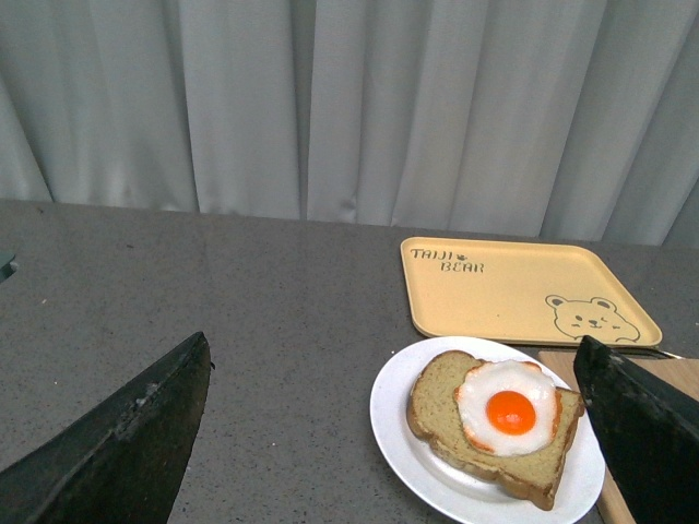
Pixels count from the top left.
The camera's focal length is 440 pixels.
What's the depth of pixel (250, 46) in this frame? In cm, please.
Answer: 59.3 cm.
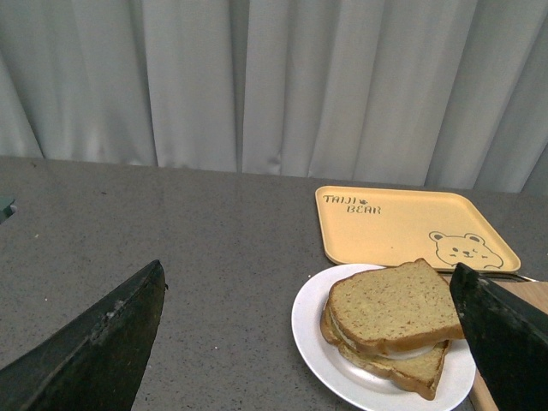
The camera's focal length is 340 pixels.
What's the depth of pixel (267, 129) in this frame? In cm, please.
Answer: 68.8 cm.
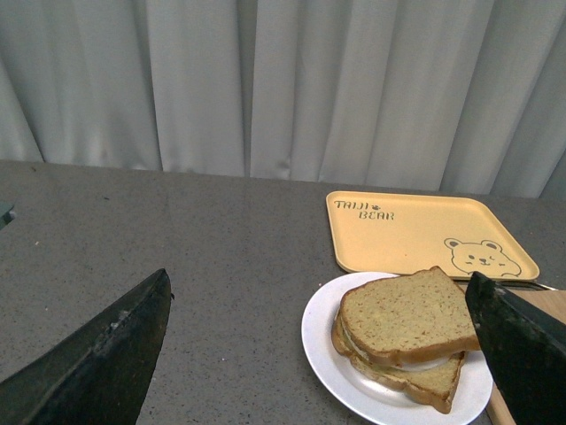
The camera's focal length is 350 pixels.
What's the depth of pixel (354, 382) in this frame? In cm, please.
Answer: 35.6 cm.
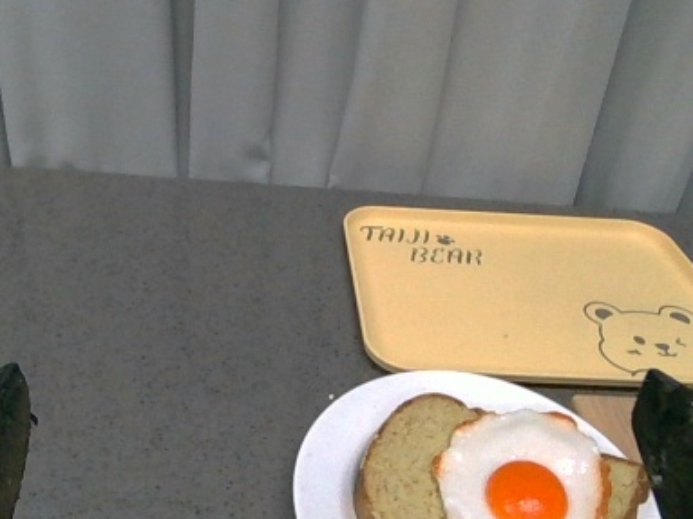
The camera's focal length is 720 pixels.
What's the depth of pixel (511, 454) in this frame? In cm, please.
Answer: 38.6 cm.
